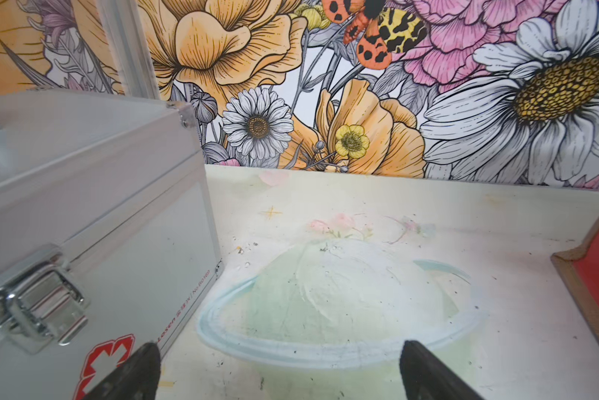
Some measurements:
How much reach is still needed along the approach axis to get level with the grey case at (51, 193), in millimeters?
33 millimeters
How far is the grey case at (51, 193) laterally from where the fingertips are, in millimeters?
left 95 millimeters
